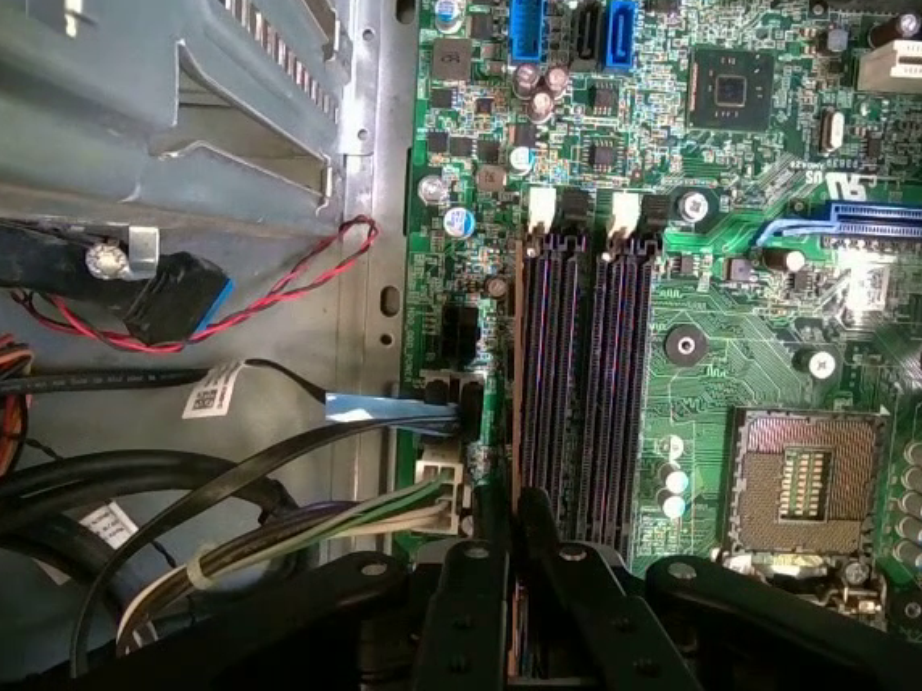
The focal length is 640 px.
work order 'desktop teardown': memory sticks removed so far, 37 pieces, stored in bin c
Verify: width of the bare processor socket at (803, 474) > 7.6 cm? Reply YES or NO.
NO.
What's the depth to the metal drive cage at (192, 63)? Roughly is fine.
About 8 cm.
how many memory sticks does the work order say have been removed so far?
the work order says 37 pieces have been removed so far.
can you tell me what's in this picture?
black gripper fingers reach over a green circuit board with memory slots and an empty processor socket, with cables and grey metal casing on the left.
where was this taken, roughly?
inside an open computer case
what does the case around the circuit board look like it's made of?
it looks like it's made of bare grey sheet metal.
